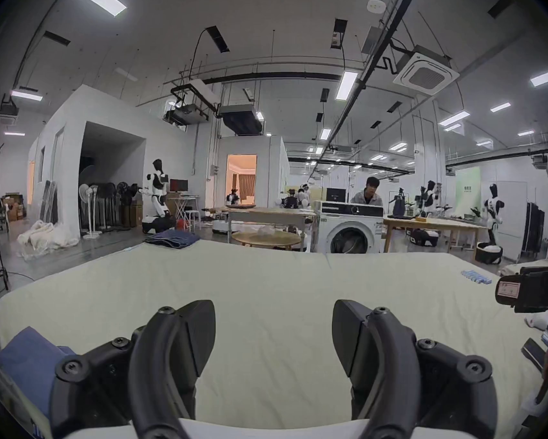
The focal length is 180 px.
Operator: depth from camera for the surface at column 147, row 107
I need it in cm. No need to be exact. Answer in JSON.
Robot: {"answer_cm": 416}
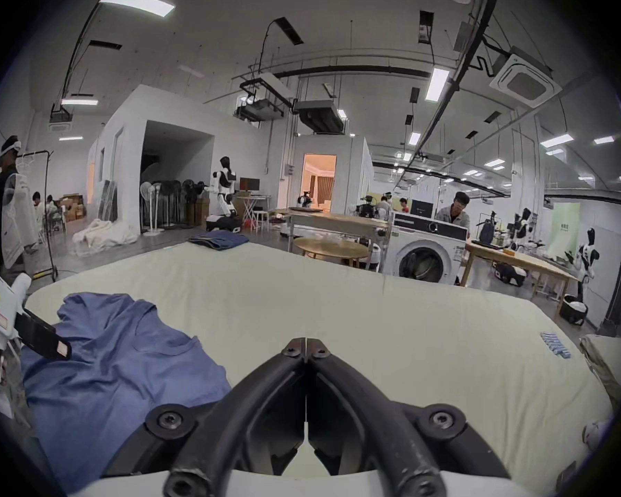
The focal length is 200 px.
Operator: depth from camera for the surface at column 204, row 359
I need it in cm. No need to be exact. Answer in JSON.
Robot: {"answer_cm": 29}
